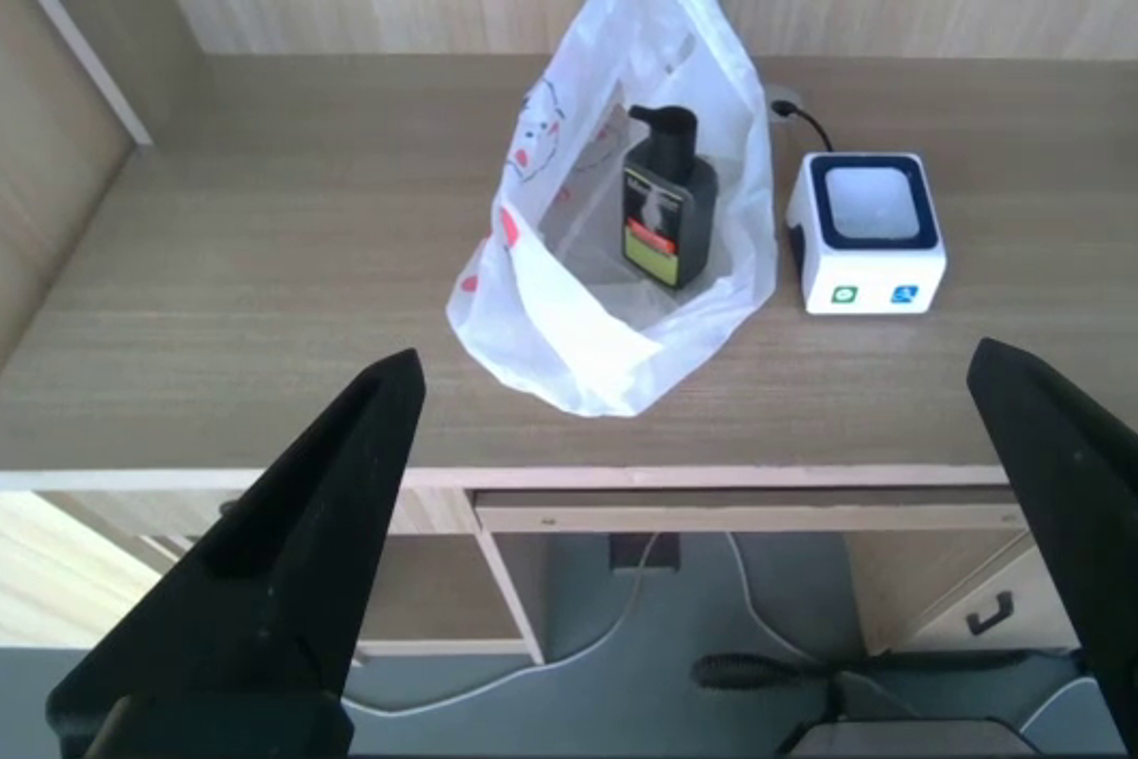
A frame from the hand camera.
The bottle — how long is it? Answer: 12.8 cm.
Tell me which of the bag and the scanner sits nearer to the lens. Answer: The bag.
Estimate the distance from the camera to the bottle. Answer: 45.7 cm.
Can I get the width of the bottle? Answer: 6.3 cm.
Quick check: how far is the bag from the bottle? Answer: 11.4 cm.
